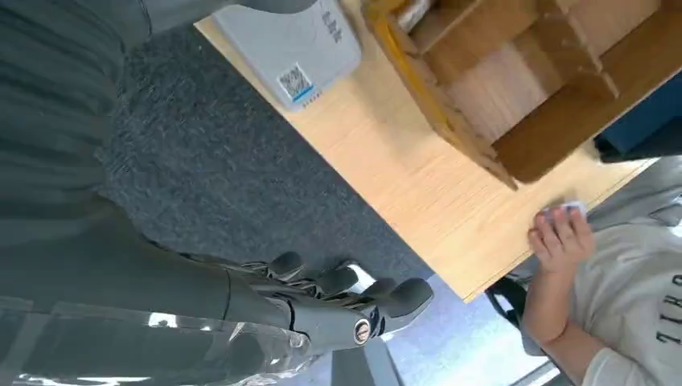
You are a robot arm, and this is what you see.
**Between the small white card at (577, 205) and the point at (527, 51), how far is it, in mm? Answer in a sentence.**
The segment joining the point at (527, 51) and the small white card at (577, 205) has a length of 325 mm.

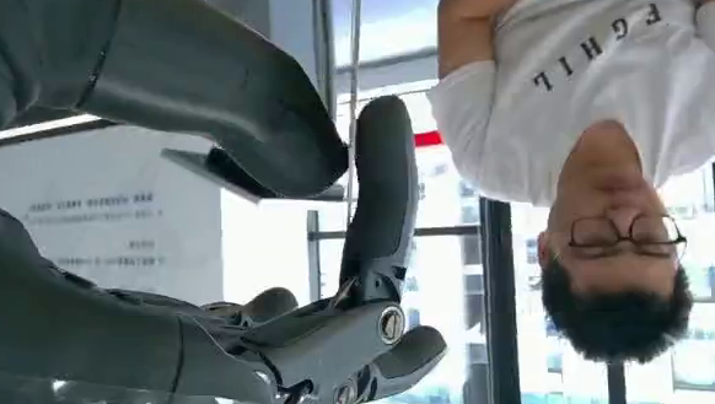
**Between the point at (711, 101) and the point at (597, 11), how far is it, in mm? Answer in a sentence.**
The segment joining the point at (597, 11) and the point at (711, 101) has a length of 204 mm.

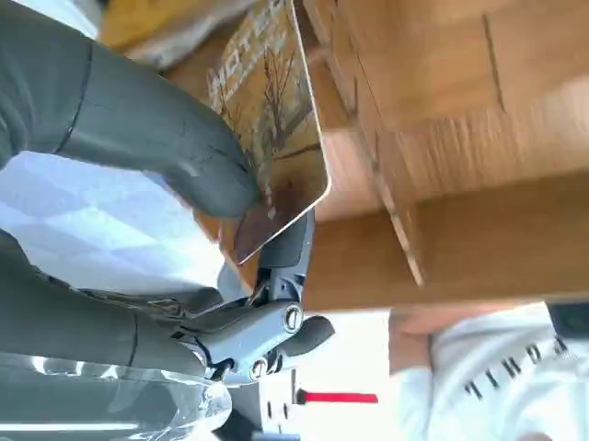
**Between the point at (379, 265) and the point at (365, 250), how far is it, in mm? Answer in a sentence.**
The segment joining the point at (365, 250) and the point at (379, 265) has a length of 16 mm.

